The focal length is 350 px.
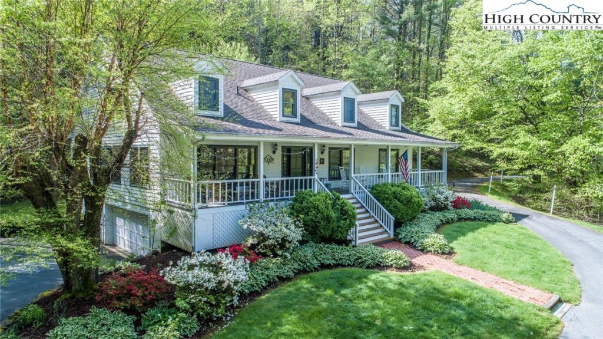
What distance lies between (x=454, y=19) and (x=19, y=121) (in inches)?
1302

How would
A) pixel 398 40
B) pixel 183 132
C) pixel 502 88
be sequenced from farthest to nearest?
pixel 398 40 → pixel 502 88 → pixel 183 132

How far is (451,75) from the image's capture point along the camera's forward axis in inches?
979

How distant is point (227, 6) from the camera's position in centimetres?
898

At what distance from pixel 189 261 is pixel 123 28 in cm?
508

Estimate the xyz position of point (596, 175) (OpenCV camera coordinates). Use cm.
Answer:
(1566, 34, 1839)

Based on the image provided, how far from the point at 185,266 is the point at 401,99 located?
16.2 meters

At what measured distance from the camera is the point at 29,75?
21.3 feet

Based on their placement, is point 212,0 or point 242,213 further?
point 242,213

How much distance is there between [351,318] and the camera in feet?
23.1

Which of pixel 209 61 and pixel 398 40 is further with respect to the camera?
pixel 398 40

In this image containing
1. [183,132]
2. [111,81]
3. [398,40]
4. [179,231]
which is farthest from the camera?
[398,40]

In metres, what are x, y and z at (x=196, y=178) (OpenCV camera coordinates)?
(-2.66, 0.24, 8.75)

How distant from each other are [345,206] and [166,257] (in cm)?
591

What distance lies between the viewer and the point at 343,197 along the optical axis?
12.7 meters

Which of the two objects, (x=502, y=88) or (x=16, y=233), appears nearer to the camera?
(x=16, y=233)

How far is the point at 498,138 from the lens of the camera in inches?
953

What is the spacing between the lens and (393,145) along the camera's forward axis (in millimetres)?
18344

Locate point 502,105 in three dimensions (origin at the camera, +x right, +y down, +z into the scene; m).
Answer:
(12.67, -4.02, 21.88)

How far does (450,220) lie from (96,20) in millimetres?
14526

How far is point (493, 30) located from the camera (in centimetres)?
2445

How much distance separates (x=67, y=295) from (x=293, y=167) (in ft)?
31.2

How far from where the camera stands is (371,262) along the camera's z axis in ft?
33.3
